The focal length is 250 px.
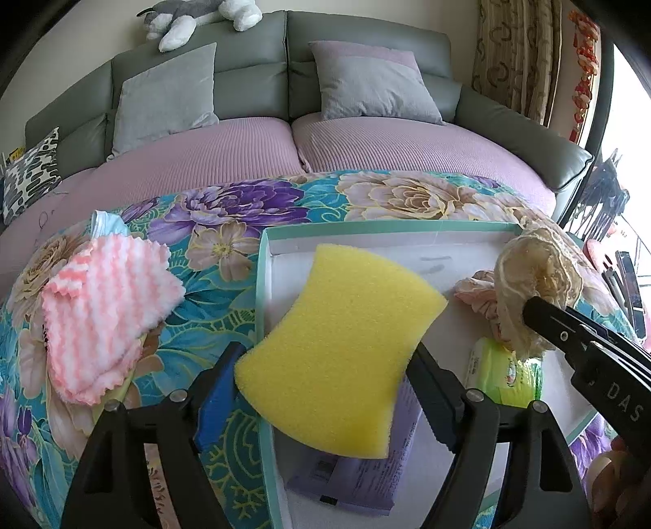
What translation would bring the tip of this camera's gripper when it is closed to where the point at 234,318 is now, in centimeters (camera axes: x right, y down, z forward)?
(-7.0, -0.5, 5.3)

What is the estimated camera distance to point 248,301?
194 mm

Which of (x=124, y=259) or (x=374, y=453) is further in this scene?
(x=124, y=259)

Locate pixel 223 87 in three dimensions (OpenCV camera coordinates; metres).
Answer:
(-0.354, -0.673, 0.629)

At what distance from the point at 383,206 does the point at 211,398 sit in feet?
0.901

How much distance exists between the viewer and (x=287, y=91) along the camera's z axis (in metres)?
0.719

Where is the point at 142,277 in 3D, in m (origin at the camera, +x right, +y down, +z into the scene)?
(-0.163, -0.002, 0.181)

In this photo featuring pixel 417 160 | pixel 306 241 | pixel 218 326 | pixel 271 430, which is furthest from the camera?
pixel 417 160

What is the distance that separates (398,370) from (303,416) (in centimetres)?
4.5

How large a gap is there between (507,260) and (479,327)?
0.079m

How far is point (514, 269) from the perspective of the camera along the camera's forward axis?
11.8cm

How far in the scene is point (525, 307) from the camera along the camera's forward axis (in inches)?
4.42

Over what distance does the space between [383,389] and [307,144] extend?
22.13 inches

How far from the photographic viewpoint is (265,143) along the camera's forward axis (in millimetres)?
479

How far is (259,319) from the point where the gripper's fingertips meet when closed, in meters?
0.047

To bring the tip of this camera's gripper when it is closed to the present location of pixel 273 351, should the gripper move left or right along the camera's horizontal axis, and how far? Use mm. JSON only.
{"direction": "left", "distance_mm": 22}

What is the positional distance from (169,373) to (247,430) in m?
0.073

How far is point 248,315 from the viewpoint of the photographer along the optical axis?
18.6cm

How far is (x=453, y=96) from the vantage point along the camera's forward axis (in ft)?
2.557

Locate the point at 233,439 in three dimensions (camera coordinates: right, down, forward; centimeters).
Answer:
(-5.7, 10.0, 12.6)

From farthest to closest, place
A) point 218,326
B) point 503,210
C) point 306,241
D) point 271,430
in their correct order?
point 503,210 → point 306,241 → point 218,326 → point 271,430

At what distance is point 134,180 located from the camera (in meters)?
0.378

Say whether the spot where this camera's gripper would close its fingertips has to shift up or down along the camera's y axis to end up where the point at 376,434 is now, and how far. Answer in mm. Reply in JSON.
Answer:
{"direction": "down", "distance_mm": 31}

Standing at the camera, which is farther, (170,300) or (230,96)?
(230,96)

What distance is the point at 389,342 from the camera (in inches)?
4.24

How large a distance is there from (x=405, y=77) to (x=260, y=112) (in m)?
0.519
